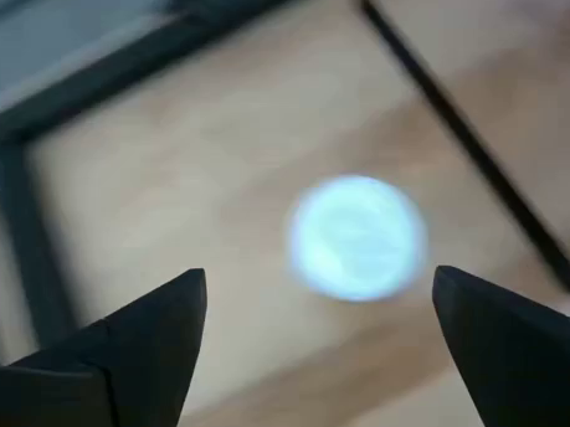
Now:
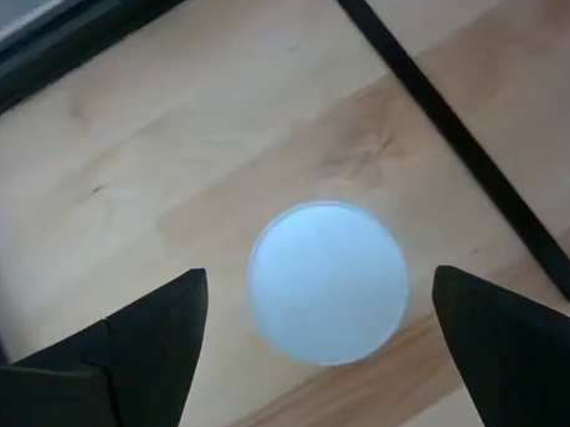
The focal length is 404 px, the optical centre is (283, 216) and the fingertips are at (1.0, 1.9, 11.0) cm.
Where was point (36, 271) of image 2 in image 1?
[111, 238]
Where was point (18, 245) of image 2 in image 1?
[98, 215]
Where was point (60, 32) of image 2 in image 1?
[147, 44]
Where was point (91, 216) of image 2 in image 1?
[159, 195]
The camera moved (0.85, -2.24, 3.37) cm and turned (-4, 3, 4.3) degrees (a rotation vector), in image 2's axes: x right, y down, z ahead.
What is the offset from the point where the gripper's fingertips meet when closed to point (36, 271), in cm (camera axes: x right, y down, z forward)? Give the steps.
Same point in image 1: (111, 238)
Lens distortion: small
Corrected for the turn = (111, 238) rotated by (4, -3, -4.3) degrees = (87, 224)
Shift in x = 87 - 36 = 51 px
Pixels from centre = 87 - 283 = -196 px
Depth = (focal length × move right - pixels from centre × move ahead) / shift = (404 × 0.85 - (-196) × 3.37) / 51 = (343.4 - (-660.52)) / 51 = 1003.92 / 51 = 19.7 cm
Right of the camera = (x - centre x) × depth / focal length = (36 - 283) × 19.7 / 404 = -12.0 cm
Down from the camera = (y - centre y) × depth / focal length = (271 - 216) × 19.7 / 404 = 2.7 cm
From the fingertips = (right, down, depth) - fingertips = (-12.0, 2.7, 19.7) - (1.0, 1.9, 11.0) = (-13.0, 0.8, 8.7) cm
Between the fingers? no
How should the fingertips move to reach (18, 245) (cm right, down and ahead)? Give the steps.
Same point in image 1: (98, 215)
Lens distortion: small
Corrected for the turn = (98, 215) rotated by (4, -3, -4.3) degrees = (71, 201)
Shift in x = 71 - 18 = 53 px
Pixels from centre = 71 - 283 = -212 px
Depth = (focal length × move right - pixels from centre × move ahead) / shift = (404 × 0.85 - (-212) × 3.37) / 53 = (343.4 - (-714.44)) / 53 = 1057.84 / 53 = 20.0 cm
Right of the camera ≈ -13.3 cm
Down from the camera ≈ 1.5 cm
From the fingertips = (right, down, depth) - fingertips = (-13.3, 1.5, 20.0) - (1.0, 1.9, 11.0) = (-14.3, -0.4, 9.0) cm
Between the fingers? no
